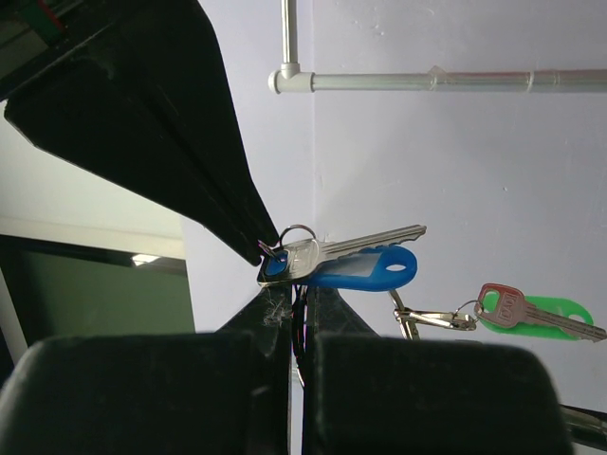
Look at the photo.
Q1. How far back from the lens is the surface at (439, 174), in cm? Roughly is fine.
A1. About 67 cm.

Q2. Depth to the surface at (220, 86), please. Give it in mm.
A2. Approximately 100 mm.

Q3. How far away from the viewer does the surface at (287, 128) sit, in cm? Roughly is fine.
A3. Around 74 cm.

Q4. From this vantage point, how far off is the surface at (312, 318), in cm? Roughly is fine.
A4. 9 cm from the camera.

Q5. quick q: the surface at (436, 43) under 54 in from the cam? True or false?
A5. true

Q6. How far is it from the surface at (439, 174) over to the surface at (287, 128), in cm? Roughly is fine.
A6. About 31 cm.

